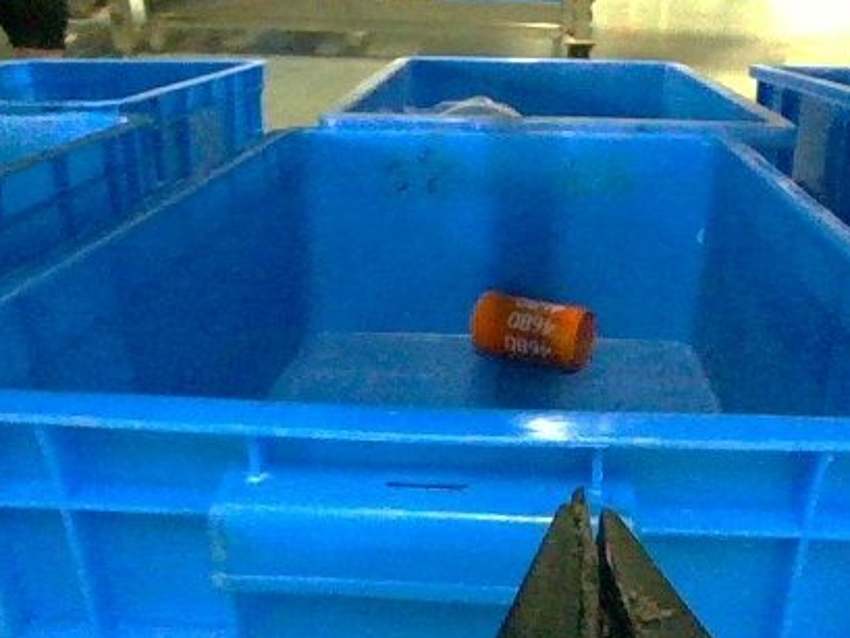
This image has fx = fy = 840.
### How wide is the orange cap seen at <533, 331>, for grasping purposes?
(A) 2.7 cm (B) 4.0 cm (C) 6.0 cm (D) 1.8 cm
B

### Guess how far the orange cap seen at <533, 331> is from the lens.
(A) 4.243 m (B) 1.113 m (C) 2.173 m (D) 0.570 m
D

